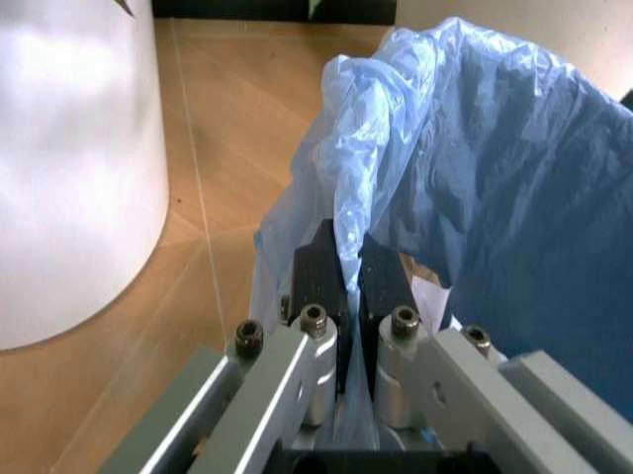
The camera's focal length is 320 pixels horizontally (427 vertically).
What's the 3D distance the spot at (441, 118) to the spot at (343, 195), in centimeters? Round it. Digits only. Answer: 10
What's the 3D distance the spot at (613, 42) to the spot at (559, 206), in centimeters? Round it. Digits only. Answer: 33
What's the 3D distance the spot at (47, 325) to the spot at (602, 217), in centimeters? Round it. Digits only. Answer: 53
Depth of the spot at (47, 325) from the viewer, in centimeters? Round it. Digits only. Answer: 37
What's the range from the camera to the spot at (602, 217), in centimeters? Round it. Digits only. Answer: 20
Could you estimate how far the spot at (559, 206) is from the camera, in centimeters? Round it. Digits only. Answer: 21
